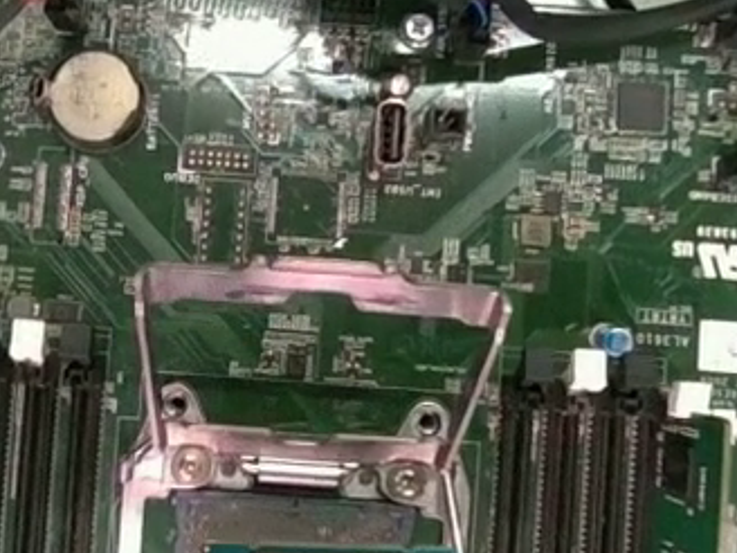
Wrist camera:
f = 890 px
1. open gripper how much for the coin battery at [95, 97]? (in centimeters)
about 2.2 cm
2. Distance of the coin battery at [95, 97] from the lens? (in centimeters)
about 19.6 cm
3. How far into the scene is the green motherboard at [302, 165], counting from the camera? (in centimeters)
about 20.1 cm
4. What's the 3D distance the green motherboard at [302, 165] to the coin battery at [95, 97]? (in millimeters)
about 48 mm
